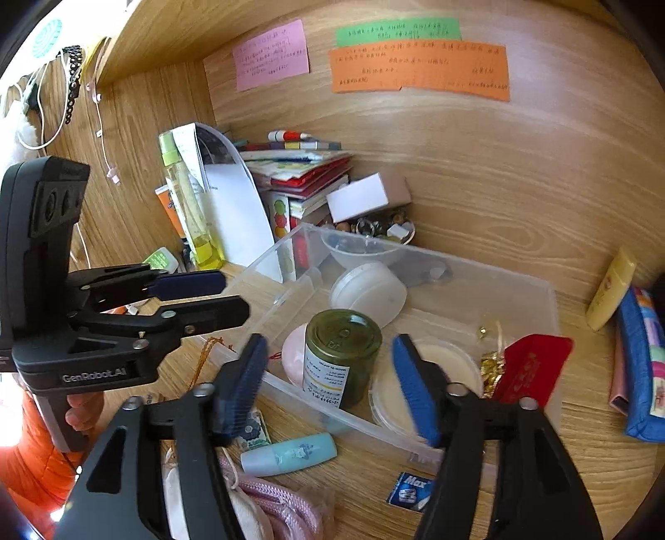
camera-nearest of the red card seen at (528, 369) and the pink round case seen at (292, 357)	The red card
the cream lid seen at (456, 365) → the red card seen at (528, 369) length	5.7cm
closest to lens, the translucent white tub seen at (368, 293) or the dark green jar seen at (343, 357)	The dark green jar
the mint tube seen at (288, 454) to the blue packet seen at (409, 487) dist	8.9cm
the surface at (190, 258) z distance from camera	39.1cm
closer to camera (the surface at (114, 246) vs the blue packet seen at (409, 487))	The blue packet seen at (409, 487)
